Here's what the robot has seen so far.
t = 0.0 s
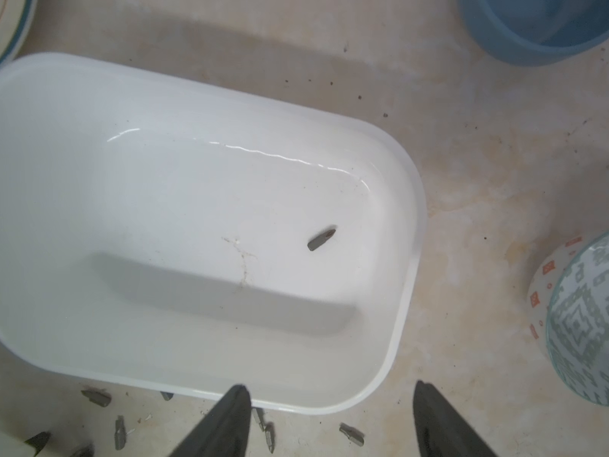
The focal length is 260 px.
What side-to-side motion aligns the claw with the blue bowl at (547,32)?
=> right by 155 mm
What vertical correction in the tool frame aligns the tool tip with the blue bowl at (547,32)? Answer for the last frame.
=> up by 130 mm
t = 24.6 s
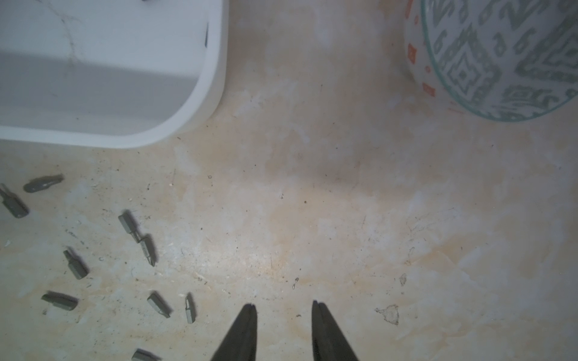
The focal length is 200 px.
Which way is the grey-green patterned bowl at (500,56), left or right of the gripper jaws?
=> right
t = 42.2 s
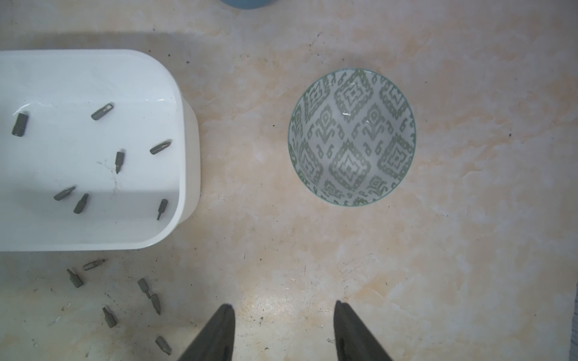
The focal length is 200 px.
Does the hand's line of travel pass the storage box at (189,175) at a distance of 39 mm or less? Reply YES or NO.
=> NO
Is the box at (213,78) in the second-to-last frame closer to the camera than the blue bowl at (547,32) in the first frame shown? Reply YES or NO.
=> YES
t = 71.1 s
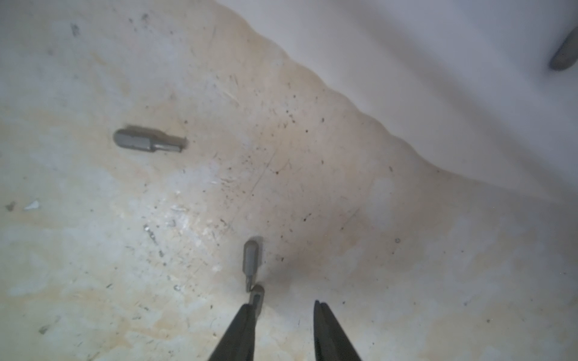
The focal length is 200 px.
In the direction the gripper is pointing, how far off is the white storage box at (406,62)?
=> approx. 33 mm
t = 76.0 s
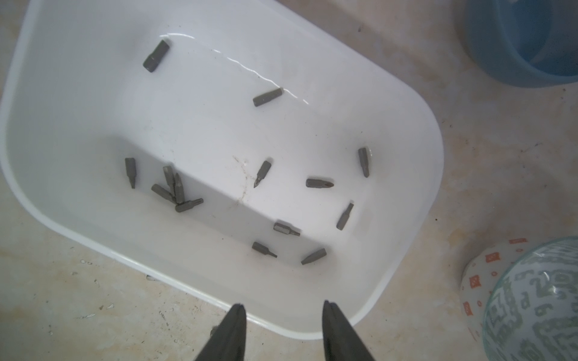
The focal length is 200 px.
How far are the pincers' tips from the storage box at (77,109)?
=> approx. 194 mm
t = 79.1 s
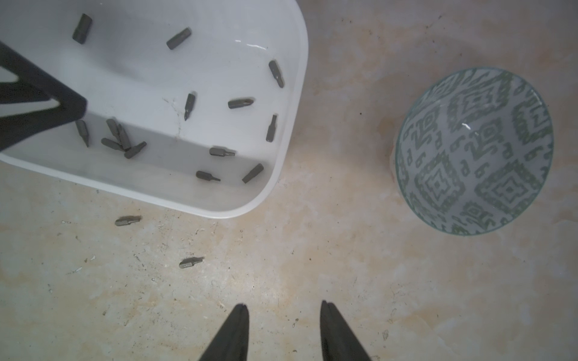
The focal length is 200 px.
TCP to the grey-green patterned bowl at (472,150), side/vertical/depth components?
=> right by 178 mm, then up by 32 mm, then forward by 128 mm
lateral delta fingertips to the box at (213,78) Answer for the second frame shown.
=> left by 34 mm
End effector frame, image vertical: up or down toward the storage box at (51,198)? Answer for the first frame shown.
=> up
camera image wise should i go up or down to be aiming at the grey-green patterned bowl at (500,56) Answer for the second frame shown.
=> up
